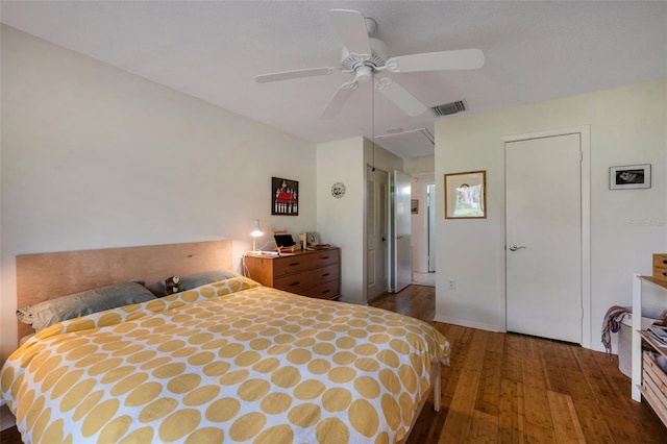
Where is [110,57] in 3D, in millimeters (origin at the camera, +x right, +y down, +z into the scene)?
(-1655, -1221, 2008)

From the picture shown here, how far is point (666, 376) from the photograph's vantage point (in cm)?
150

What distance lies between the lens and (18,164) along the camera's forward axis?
5.62 ft

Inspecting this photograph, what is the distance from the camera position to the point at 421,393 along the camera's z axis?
1.39m

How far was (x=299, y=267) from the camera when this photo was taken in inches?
125

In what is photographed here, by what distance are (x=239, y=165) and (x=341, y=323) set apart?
7.26 ft

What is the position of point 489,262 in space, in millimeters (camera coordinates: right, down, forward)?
(1754, 452, 3039)

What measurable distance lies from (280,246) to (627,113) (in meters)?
3.68

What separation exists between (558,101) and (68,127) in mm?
4241

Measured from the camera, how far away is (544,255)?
2791 mm

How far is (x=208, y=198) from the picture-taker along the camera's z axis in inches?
109

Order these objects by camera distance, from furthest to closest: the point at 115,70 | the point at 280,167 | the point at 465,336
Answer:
the point at 280,167 → the point at 465,336 → the point at 115,70

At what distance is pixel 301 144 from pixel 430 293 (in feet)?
10.5

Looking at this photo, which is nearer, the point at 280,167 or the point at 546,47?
the point at 546,47

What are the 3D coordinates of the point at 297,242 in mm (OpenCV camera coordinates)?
(-513, 290, 3855)

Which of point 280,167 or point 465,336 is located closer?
point 465,336

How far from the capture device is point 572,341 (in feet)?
8.79

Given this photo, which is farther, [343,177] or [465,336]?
[343,177]

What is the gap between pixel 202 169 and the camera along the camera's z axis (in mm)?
2711

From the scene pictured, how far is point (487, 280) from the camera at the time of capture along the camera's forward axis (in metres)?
3.05

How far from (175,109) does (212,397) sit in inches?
98.1

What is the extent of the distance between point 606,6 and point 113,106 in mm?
3339

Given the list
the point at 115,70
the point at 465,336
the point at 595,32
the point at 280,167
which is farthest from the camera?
the point at 280,167
